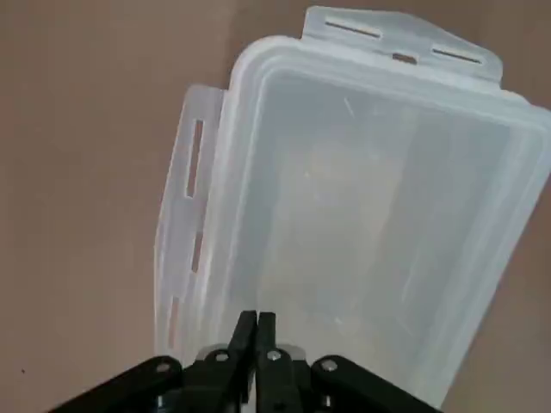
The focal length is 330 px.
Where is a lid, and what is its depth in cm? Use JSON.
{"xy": [361, 198], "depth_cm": 27.3}
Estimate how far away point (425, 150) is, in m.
0.26
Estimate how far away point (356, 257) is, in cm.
28.9
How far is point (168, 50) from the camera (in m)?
0.24
